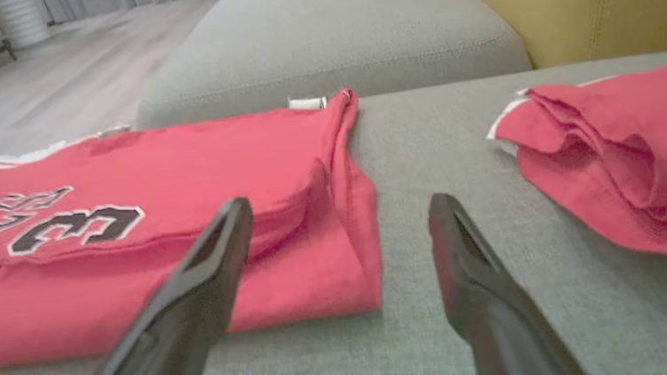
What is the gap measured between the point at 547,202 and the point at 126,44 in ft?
8.967

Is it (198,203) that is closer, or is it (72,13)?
(198,203)

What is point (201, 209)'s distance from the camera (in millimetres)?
255

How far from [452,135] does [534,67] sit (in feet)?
1.321

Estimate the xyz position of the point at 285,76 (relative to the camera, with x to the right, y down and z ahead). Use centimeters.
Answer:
(-6.3, -14.7, 57.5)

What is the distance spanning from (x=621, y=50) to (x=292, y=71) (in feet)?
1.293

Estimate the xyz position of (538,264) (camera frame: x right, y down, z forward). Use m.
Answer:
(0.086, 0.033, 0.185)

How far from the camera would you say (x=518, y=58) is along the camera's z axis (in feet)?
1.893

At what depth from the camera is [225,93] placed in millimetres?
581

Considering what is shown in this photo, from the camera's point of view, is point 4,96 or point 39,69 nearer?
point 4,96

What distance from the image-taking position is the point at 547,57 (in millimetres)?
573

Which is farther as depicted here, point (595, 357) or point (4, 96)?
point (4, 96)

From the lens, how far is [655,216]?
6.35 inches

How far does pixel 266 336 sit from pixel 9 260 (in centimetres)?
16.1

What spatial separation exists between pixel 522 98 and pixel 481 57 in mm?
328

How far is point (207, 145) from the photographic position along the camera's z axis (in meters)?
0.339

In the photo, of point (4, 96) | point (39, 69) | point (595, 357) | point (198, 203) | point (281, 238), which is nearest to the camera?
point (595, 357)

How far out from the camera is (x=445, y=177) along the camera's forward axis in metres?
0.245

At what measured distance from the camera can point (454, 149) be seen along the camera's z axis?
0.885 ft

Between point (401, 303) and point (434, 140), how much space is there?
0.443 ft

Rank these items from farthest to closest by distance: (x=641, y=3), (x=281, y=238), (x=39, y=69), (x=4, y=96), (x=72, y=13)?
(x=72, y=13) > (x=39, y=69) > (x=4, y=96) > (x=641, y=3) > (x=281, y=238)

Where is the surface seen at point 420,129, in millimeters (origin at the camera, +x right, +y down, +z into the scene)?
(60, -40, 303)

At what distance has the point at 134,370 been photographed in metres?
0.064
